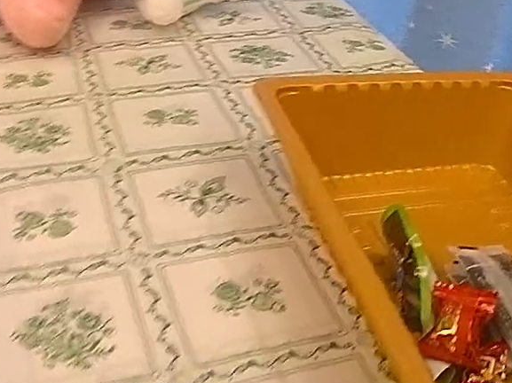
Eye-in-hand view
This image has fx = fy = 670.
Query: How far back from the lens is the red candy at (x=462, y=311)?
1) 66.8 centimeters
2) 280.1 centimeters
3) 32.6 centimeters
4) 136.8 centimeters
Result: 3)
